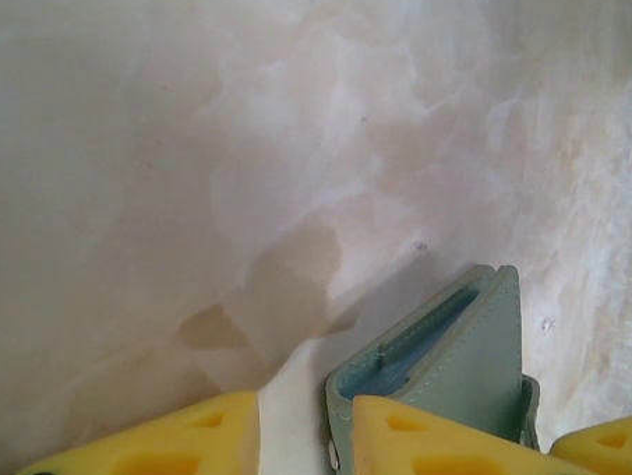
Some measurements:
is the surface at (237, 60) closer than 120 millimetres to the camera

Yes.

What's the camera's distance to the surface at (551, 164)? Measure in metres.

It's about 0.201 metres away.

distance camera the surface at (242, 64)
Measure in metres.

0.086 metres, roughly.

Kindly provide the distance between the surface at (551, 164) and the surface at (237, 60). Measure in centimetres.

I'd say 15.1 centimetres.

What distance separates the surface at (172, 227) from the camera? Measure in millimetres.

82 millimetres from the camera.

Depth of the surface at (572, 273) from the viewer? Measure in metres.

About 0.242 metres.

